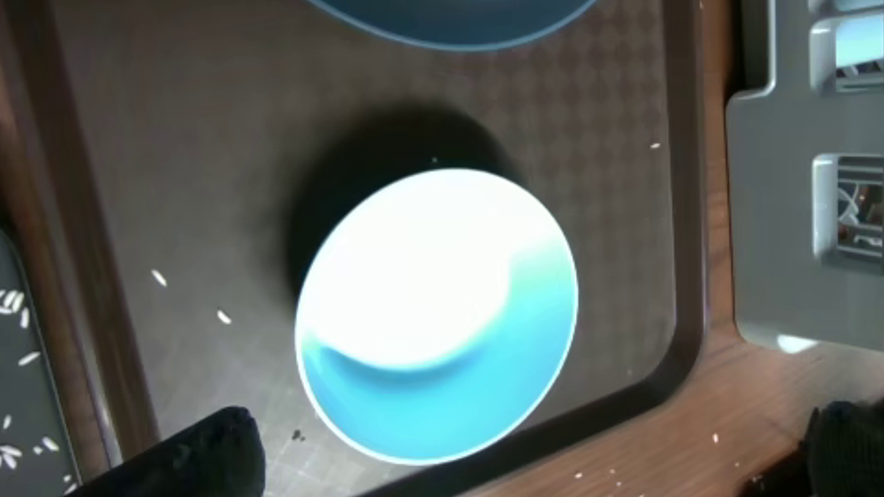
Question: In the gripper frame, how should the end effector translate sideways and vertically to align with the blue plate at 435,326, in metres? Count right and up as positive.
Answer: (-0.045, -0.096)

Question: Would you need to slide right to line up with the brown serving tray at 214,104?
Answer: No

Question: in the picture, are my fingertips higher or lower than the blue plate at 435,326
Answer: Lower

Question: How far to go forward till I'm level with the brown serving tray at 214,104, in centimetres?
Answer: 15.1

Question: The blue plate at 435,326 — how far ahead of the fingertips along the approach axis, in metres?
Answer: 0.164

